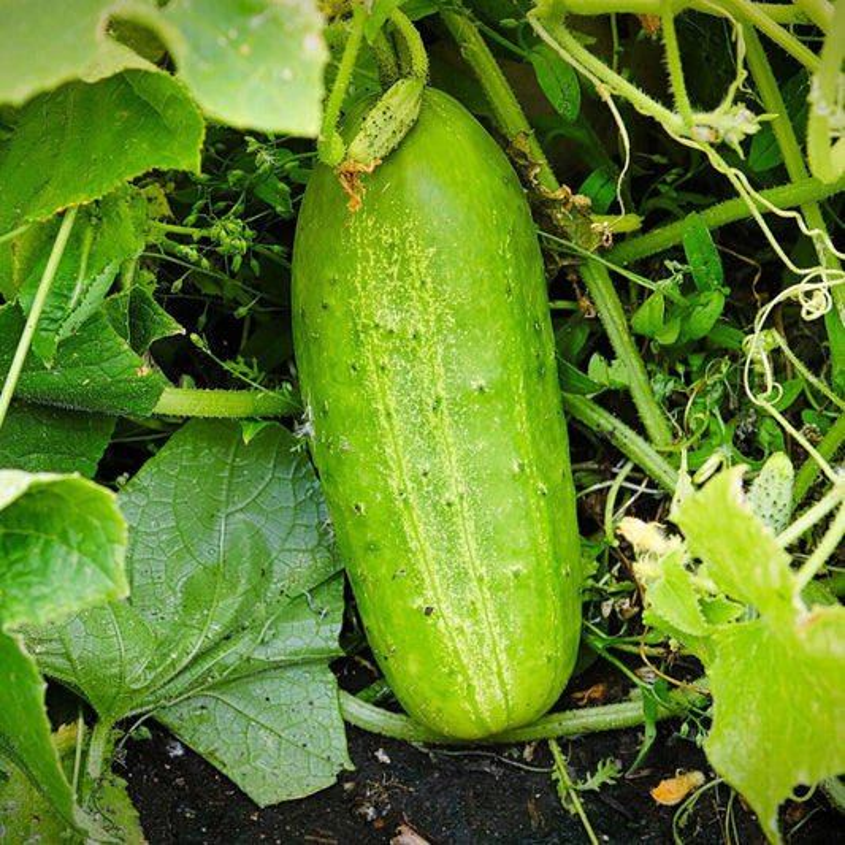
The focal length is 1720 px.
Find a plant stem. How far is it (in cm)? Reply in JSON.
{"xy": [519, 734], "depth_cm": 60.2}
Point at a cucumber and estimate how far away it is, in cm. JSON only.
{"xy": [444, 427], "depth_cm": 55.1}
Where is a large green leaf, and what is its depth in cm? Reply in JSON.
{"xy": [221, 611], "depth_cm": 61.1}
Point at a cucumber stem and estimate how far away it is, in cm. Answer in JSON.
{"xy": [627, 351], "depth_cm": 59.7}
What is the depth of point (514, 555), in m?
0.555
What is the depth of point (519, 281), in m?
0.559
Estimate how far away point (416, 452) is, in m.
0.552
